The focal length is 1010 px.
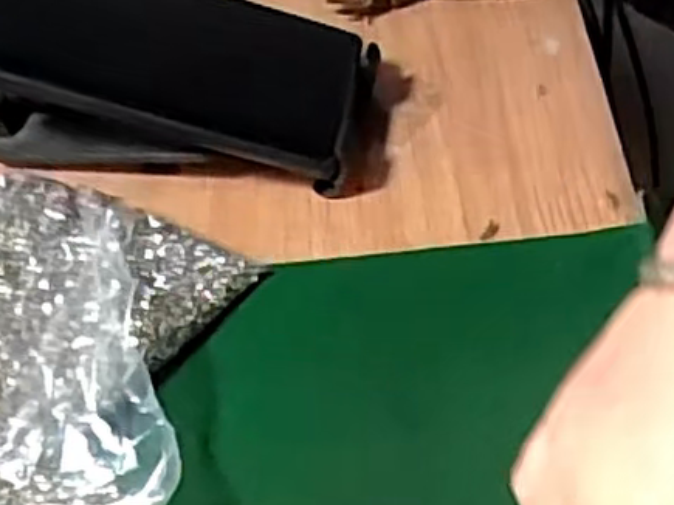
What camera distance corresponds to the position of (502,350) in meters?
0.334

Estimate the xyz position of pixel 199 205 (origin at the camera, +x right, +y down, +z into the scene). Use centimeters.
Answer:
(-5.4, -1.8, 40.7)

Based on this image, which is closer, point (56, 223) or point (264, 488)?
point (264, 488)

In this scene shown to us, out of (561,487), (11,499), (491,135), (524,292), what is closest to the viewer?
(561,487)

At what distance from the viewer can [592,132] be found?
1.315 feet

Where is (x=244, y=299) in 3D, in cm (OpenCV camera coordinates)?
(-3.3, 1.7, 36.4)

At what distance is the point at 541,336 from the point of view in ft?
1.097

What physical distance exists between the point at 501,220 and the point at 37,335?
16.8 cm

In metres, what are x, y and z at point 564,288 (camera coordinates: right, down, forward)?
(0.079, 0.012, 0.345)

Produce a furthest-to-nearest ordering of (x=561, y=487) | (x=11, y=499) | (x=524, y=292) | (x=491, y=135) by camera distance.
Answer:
(x=491, y=135) → (x=524, y=292) → (x=11, y=499) → (x=561, y=487)

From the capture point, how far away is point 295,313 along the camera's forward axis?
359 millimetres

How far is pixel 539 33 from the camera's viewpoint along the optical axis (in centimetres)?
44.6

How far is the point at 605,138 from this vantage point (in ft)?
1.304

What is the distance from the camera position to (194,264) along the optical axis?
35.8 cm

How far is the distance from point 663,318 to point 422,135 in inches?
8.27

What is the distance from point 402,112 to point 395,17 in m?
0.064

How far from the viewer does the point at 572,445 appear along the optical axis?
0.229m

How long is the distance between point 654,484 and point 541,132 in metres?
0.227

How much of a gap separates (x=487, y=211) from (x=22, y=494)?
0.633ft

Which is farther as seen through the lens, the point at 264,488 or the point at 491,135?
the point at 491,135

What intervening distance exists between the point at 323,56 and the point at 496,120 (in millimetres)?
76

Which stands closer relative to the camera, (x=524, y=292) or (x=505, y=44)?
(x=524, y=292)

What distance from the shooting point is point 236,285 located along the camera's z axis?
1.184 feet
